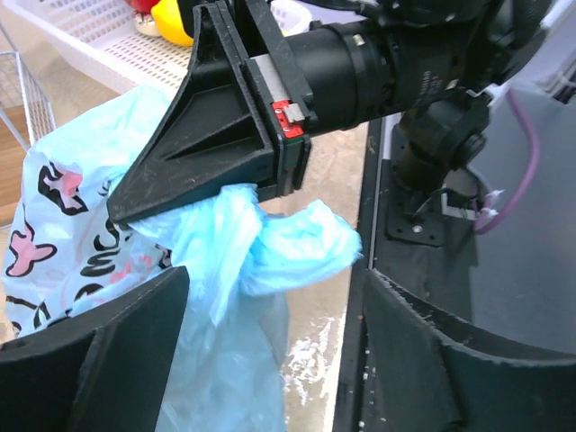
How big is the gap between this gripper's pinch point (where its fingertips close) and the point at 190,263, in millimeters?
38

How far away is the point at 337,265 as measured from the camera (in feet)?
0.435

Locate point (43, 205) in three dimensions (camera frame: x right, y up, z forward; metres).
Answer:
(-0.127, 0.007, 0.176)

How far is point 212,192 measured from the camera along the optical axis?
0.531 ft

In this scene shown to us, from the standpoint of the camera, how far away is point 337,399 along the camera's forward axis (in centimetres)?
32.8

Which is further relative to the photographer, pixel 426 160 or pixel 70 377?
pixel 426 160

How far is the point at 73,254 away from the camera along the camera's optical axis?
7.23 inches

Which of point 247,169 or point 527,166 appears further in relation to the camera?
point 527,166

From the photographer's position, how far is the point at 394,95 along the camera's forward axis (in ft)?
0.647

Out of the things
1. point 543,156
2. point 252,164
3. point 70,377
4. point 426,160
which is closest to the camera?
point 70,377

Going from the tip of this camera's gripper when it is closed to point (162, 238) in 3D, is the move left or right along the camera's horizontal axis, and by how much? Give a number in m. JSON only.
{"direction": "left", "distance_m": 0.052}

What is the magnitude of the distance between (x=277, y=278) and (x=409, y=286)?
0.289 metres

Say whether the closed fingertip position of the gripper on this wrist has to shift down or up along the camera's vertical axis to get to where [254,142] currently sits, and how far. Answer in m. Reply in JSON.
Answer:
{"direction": "up", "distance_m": 0.061}

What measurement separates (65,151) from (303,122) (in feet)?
0.393

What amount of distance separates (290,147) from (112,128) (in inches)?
3.97

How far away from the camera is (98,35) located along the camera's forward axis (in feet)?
1.843

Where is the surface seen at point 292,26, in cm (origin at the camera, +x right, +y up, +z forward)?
(-0.1, 28.0, 50.8)

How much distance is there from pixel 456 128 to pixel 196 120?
0.272 metres

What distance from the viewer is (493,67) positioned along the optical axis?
217 mm

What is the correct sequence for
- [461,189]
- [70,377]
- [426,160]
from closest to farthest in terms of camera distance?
[70,377]
[426,160]
[461,189]

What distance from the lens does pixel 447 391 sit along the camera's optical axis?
7.1 centimetres

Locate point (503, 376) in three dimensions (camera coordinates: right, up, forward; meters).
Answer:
(0.032, -0.024, 0.053)

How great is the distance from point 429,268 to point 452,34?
10.75 inches

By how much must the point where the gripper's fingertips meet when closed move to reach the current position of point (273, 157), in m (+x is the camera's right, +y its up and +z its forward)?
(-0.001, 0.052, 0.009)

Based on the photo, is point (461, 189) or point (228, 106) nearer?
point (228, 106)

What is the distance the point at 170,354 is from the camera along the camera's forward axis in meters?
0.127

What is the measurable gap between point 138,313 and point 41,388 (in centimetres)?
3.8
